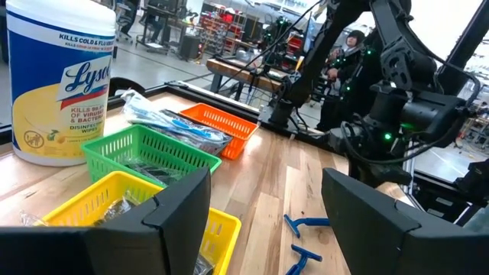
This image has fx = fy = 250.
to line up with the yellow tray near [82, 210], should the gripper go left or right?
left
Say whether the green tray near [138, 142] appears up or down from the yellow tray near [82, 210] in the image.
up
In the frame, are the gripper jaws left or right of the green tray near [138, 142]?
right
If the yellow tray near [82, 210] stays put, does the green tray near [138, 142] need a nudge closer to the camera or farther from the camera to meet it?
closer
